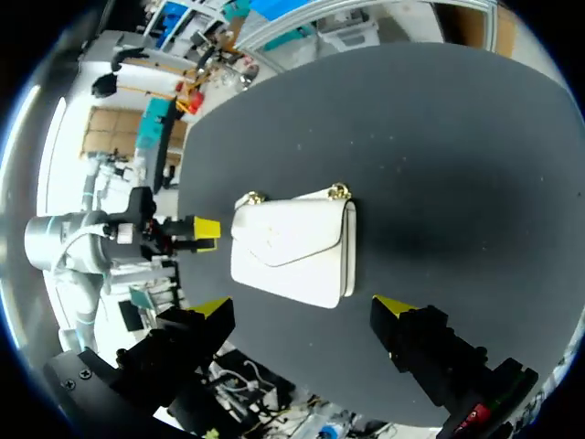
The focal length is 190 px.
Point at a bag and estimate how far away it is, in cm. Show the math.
Position in the image: (292, 250)
Edge pixels: (292, 299), (294, 198)
Span in pixels = √((294 - 292)² + (299 - 198)²) = 101 px
Physical span ≈ 13.8 cm
Distance from the camera = focal length · physical span / span in pixels = 190 · 13.8 / 101 = 26.0 cm
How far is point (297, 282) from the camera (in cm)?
24.8
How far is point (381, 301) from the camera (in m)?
0.098
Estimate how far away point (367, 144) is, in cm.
24.1
